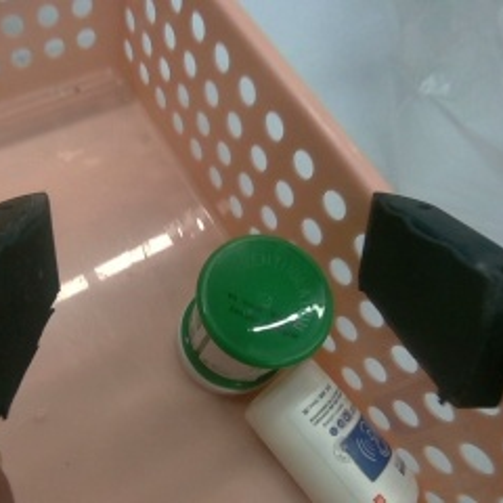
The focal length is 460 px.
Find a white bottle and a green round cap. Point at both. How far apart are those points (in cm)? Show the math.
White bottle: pixel (344, 466), depth: about 13.5 cm
Green round cap: pixel (265, 300), depth: about 12.8 cm
Gap in the image plane: about 5.6 cm
Depth gap = 13.5 - 12.8 = 0.7 cm
Total distance = sqrt(gap in the image plane^2 + depth gap^2) = sqrt(5.6^2 + 0.7^2) = 5.6 cm
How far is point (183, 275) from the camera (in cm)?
18.5
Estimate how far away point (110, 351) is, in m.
0.170
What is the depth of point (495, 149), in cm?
22.9
